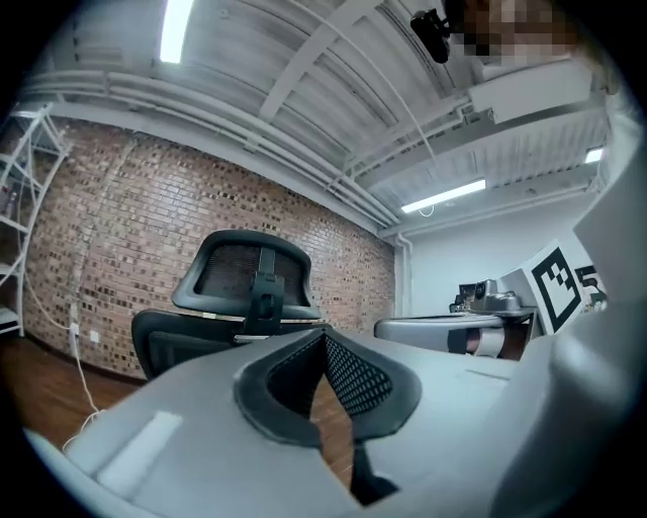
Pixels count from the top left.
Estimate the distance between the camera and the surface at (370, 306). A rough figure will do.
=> 2.6 meters
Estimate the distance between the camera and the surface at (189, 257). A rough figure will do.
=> 1.1 meters
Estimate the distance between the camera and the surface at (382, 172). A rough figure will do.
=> 1.9 meters
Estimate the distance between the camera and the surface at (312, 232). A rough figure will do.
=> 2.0 meters
